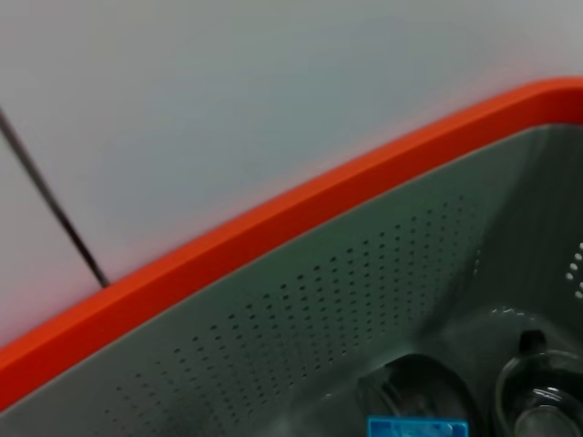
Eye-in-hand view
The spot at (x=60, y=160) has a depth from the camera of 193 millimetres.
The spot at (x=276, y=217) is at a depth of 240 millimetres.
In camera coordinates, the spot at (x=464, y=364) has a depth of 375 millimetres.
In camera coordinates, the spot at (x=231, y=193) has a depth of 238 millimetres.
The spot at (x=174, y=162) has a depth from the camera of 215 millimetres.
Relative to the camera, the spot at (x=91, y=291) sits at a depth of 232 millimetres.
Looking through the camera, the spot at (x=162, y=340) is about 252 millimetres away.
